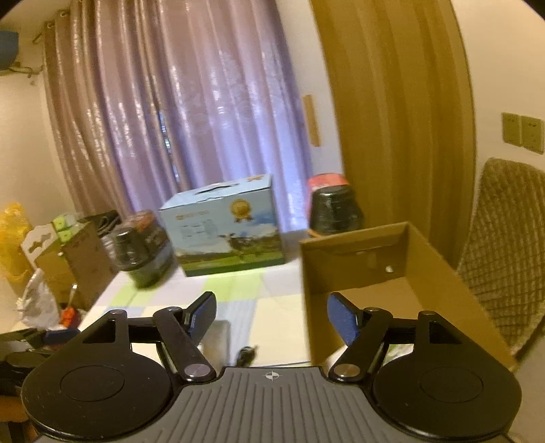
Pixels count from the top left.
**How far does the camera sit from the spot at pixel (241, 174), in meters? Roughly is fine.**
1.46 m.

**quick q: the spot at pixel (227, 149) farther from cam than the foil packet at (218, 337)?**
Yes.

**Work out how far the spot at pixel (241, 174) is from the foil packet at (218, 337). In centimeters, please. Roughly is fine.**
118 cm.

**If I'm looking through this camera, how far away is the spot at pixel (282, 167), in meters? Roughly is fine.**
1.42 m.

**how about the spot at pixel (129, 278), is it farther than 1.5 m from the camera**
No.

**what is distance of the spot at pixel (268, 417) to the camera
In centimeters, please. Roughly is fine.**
4 cm.

